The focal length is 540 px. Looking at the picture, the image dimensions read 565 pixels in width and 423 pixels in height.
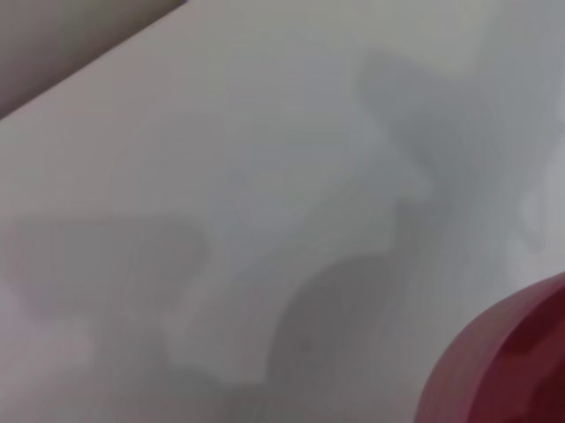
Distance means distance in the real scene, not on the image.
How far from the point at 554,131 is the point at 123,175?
26.9 centimetres

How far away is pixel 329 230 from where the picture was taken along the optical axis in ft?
0.978

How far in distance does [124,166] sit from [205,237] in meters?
0.061

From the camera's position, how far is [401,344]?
0.277m

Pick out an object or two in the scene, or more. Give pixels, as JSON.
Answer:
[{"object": "bowl", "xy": [508, 366]}]

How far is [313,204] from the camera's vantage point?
303 mm

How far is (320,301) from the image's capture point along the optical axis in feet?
0.921

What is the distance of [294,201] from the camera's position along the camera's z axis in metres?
0.302

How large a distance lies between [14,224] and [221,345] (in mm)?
121

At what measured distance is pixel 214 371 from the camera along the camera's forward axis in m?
0.259

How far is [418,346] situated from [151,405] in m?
0.135

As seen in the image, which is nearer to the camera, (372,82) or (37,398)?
(37,398)

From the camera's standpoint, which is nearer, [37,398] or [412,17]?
[37,398]

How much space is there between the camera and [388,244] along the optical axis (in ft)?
0.982

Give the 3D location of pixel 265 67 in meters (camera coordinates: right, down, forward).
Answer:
(-0.007, -0.092, 0.337)

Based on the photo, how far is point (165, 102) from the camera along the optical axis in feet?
1.038

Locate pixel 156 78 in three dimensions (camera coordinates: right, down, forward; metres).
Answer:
(-0.071, -0.081, 0.322)
